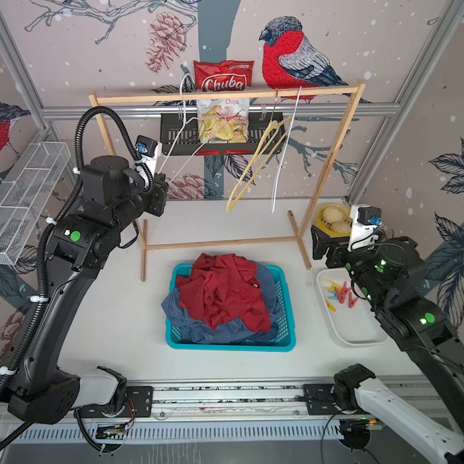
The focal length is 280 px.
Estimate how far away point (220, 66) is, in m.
0.859
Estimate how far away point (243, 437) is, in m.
0.705
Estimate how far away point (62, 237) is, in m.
0.409
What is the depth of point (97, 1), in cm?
74.6
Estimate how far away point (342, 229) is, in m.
1.043
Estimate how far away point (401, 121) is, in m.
0.964
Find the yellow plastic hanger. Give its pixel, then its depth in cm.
(234, 204), 71.0 cm
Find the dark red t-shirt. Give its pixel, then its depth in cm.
(218, 287), 69.8 cm
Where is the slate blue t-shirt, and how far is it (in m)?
(191, 327), 0.800 m
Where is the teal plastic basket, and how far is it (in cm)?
(286, 337), 78.2 cm
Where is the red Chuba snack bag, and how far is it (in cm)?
(226, 75), 85.9 cm
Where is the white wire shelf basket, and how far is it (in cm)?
(0, 243), 70.8 cm
